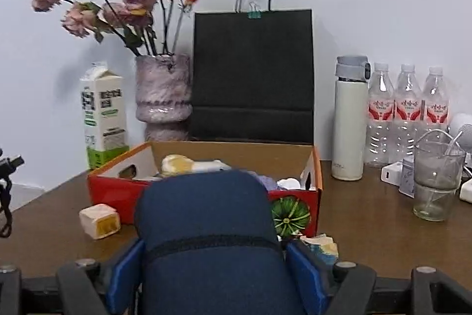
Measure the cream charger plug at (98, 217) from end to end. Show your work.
Real size ≈ 4.7 cm
Opposite edges: (94, 205), (106, 237)
Apparent size = sqrt((106 - 94)^2 + (237 - 205)^2) = 34 px
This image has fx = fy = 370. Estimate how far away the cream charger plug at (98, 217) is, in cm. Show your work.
Depth = focal length * real size / apparent size = 370 * 4.7 / 34 = 51.1 cm
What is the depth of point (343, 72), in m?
0.631
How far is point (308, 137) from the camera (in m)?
0.711
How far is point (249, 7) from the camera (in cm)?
78.2
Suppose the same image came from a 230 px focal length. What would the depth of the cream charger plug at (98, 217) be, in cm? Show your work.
Depth = focal length * real size / apparent size = 230 * 4.7 / 34 = 31.8 cm
